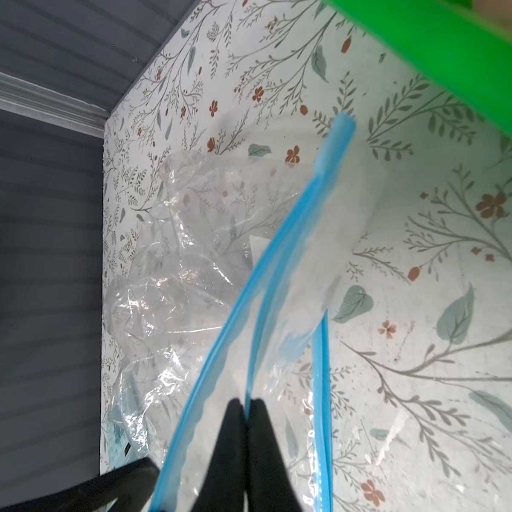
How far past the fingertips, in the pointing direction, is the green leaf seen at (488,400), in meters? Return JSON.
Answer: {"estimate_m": 0.039}
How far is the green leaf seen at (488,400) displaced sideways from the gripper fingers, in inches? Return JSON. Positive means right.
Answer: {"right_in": 4.8}
